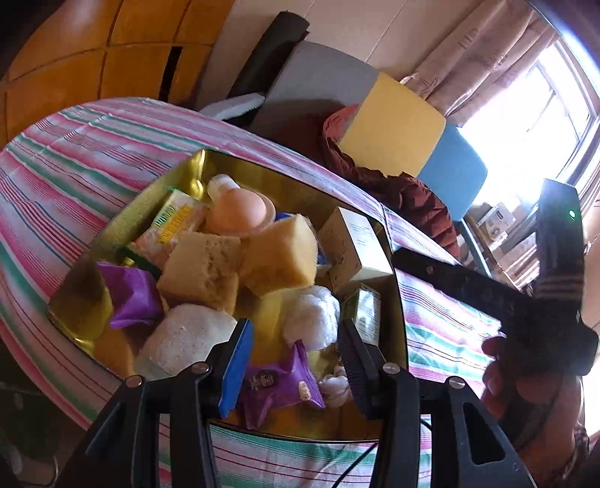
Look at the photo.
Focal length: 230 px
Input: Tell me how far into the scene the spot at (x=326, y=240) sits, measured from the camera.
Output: 28.0 cm
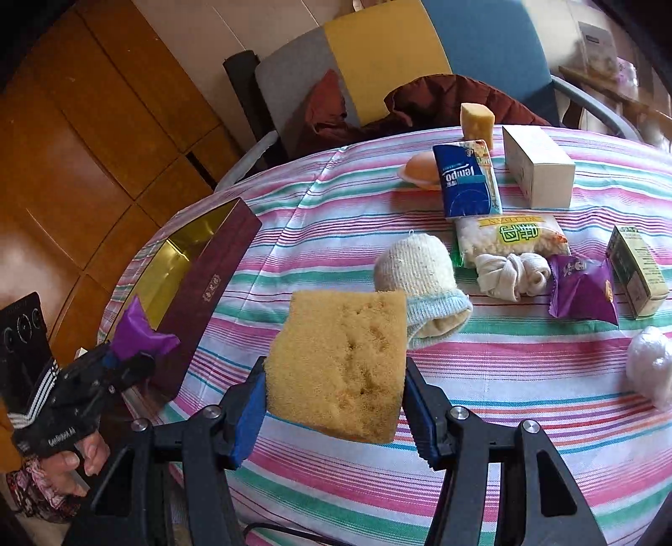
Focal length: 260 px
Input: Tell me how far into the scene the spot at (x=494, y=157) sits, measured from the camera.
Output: 24.6 cm
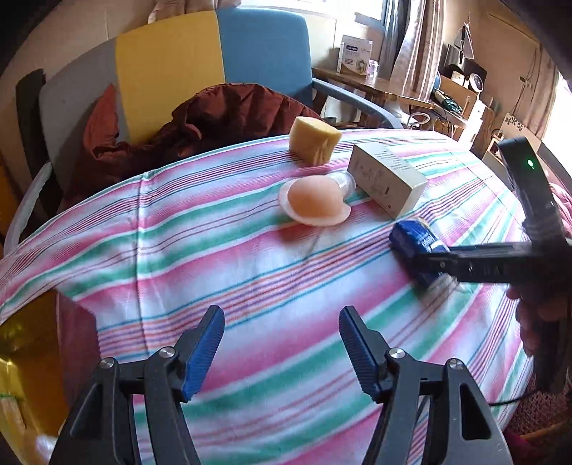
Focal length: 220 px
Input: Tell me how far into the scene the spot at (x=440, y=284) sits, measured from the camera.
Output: 18.6 cm
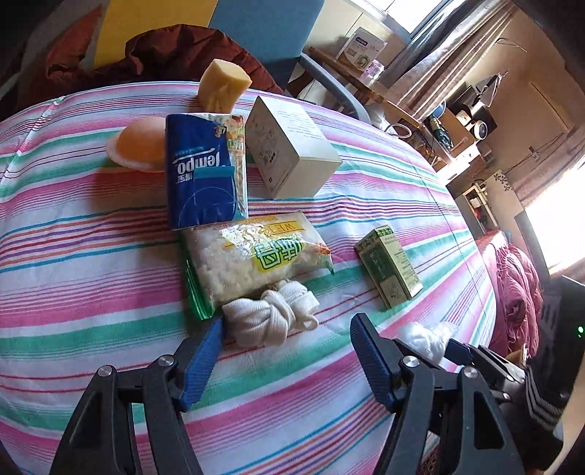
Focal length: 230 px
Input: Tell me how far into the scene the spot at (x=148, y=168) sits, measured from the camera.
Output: 12.4 cm
